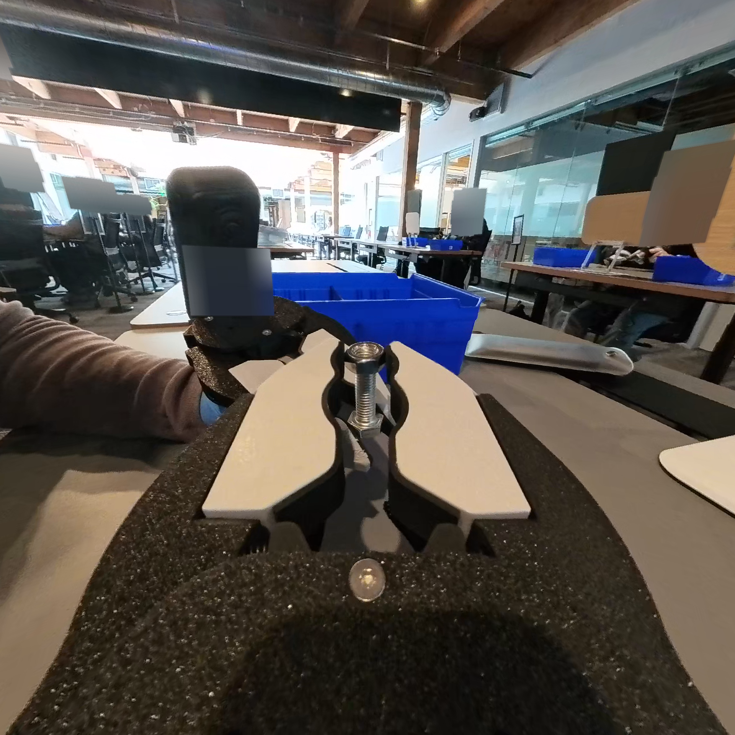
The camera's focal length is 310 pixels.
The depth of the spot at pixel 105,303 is 376 centimeters.
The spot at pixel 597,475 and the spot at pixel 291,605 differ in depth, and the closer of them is the spot at pixel 291,605.
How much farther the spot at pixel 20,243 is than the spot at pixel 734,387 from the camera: 36 centimeters.
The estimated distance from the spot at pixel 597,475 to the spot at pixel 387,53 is 573 centimeters.
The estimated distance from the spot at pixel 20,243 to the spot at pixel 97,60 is 287 centimeters.
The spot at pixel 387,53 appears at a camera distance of 409 centimeters.
